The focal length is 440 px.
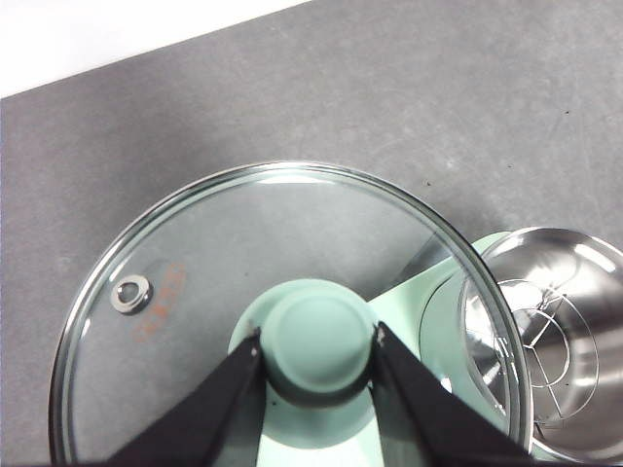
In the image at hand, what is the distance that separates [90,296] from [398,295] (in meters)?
0.278

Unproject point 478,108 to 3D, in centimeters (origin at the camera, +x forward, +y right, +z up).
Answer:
(53.7, 19.3, 15.2)

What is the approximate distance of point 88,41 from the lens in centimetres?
45.9

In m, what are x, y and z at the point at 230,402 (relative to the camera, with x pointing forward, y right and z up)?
(0.083, -0.017, -0.031)

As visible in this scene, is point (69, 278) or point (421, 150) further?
point (421, 150)

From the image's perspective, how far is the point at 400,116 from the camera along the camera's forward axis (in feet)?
1.700

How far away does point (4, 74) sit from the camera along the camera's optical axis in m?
0.439

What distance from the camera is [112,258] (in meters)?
0.151

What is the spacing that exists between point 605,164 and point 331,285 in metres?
0.540

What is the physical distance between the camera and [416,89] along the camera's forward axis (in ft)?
1.759

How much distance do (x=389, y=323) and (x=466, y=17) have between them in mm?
450

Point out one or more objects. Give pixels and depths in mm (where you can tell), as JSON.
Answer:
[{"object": "open steel bowl", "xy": [555, 341], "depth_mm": 375}, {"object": "glass lid", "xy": [283, 311]}]

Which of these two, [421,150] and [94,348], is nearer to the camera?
[94,348]

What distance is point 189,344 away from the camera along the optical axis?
0.174 meters

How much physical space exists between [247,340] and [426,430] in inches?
2.00

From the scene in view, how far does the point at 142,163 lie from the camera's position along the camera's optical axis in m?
0.454

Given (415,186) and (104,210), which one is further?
(415,186)

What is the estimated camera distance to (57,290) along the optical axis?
1.303 ft
